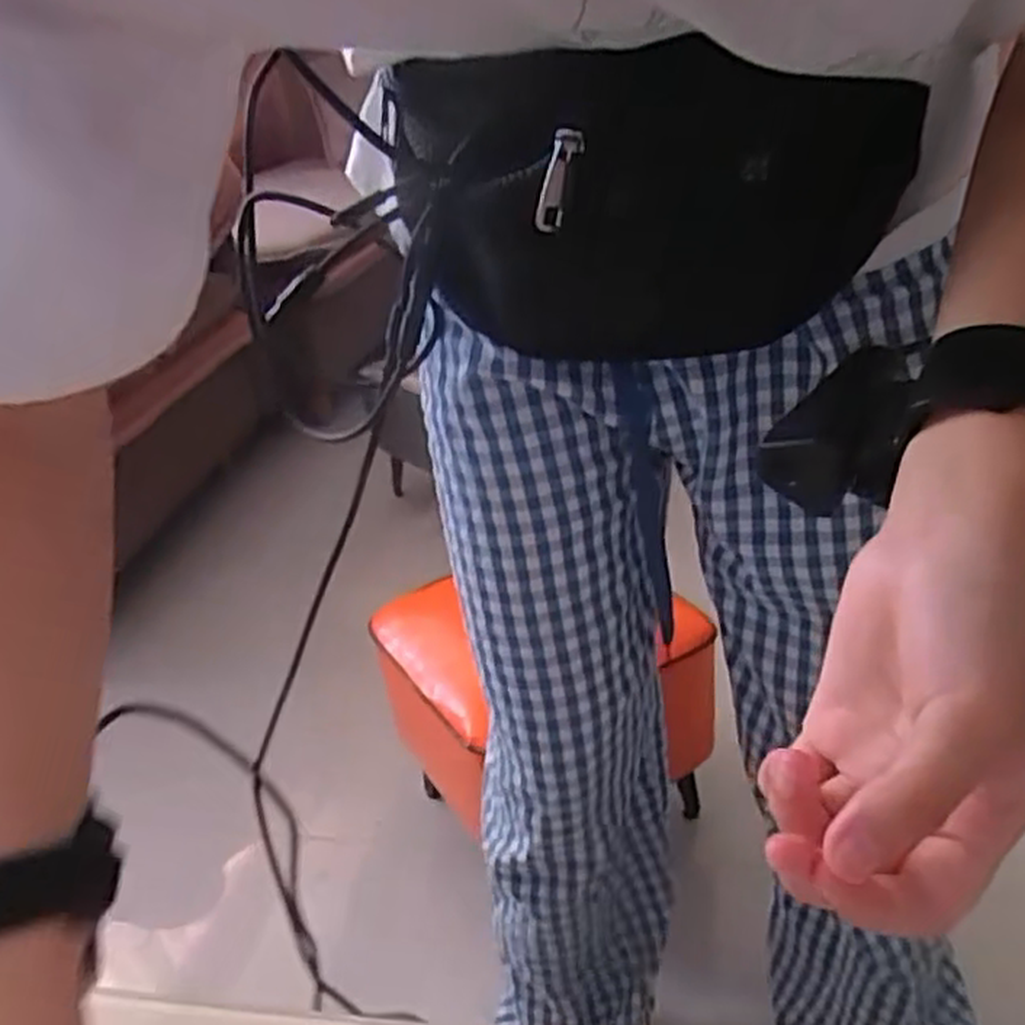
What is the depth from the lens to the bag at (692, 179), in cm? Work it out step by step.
Edges: (395, 176), (922, 139)
Real span across the view ≈ 23.5 cm
Span in the image = √((922 − 395)² + (176 − 139)²) = 528 px
Focal length ≈ 890 px
Distance from the camera = focal length × real span / span in the image = 890 × 23.5 / 528 = 39.6 cm
